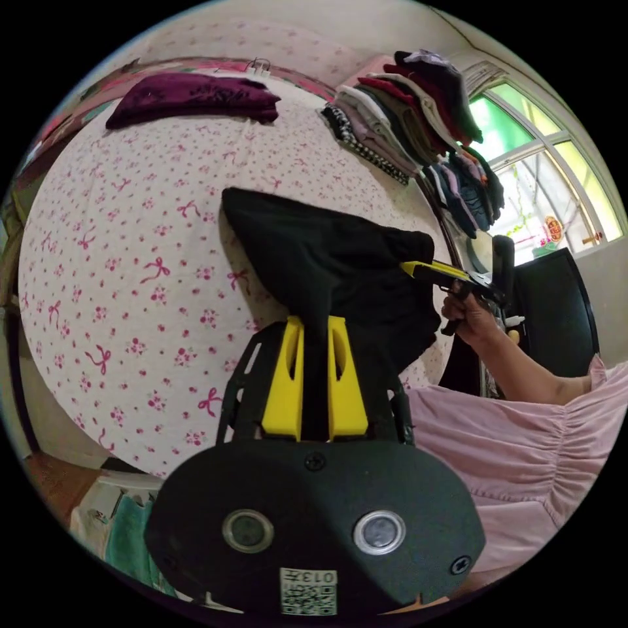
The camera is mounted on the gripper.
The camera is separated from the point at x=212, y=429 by 18.4 cm.
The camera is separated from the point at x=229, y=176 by 25.6 cm.
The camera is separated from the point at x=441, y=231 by 85.4 cm.
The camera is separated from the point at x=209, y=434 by 17.9 cm.
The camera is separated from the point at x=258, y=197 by 27.5 cm.
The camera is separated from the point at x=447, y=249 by 83.2 cm.
